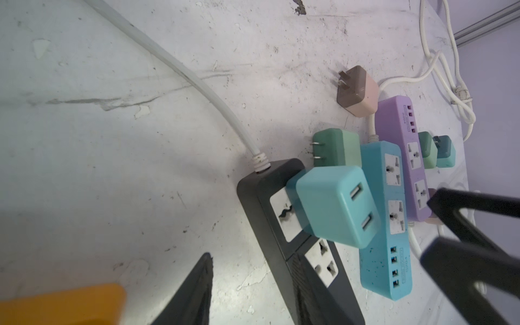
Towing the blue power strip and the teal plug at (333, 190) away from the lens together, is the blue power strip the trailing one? no
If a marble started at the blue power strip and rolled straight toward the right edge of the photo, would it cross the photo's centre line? no
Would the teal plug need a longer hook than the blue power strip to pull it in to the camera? no
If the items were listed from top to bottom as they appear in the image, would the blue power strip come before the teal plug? no
